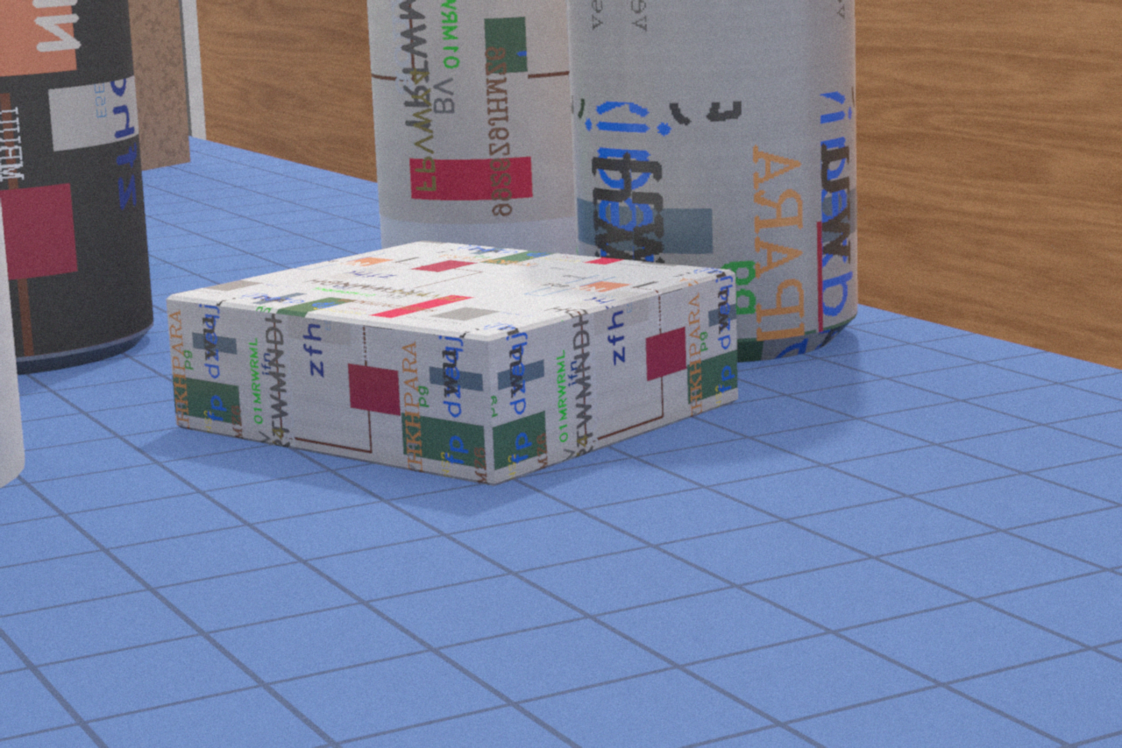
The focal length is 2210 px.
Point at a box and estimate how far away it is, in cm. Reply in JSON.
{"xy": [455, 356], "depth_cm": 40.0}
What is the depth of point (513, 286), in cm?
44.2
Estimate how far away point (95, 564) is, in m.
0.364
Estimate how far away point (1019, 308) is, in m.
0.919
